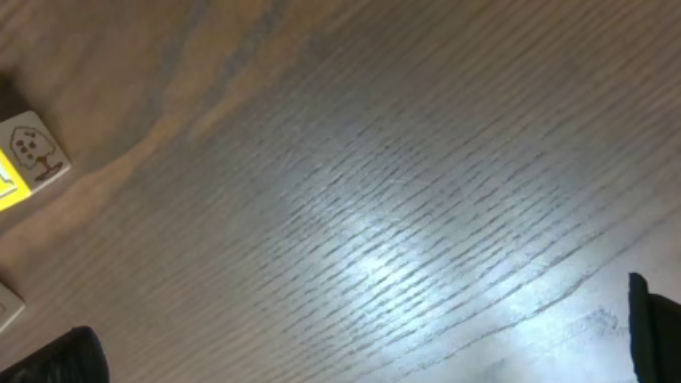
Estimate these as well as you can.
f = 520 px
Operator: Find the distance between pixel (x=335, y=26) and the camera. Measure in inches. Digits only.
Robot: 8.0
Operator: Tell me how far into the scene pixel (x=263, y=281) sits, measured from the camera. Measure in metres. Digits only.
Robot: 0.256
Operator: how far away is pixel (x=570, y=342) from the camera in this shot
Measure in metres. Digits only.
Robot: 0.259
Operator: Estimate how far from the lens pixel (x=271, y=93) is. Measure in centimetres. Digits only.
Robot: 21.6
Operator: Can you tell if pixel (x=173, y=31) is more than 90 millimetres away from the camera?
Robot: Yes.
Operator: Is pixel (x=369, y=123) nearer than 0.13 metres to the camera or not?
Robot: No.
